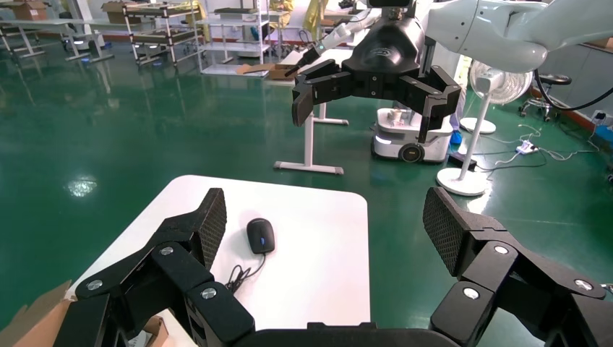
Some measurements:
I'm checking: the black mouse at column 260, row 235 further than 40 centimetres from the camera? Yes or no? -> yes
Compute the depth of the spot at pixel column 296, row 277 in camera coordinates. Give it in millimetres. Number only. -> 597
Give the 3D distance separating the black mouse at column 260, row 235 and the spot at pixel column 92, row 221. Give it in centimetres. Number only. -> 137.9
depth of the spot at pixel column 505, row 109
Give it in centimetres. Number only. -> 281.1
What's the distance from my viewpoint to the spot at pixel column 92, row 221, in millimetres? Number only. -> 1589
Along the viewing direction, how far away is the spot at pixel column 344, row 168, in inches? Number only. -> 74.4
